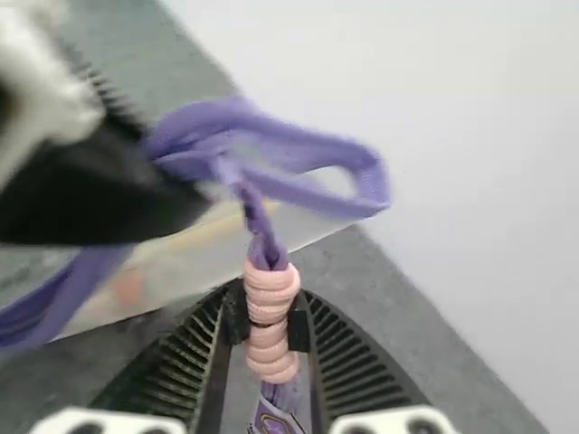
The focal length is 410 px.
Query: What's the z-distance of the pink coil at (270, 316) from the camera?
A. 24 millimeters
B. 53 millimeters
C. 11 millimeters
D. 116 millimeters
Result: D
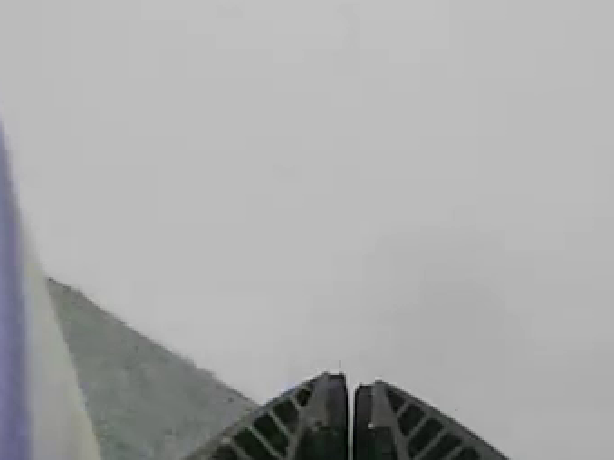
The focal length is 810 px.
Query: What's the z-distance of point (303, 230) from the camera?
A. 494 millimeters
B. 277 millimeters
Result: A
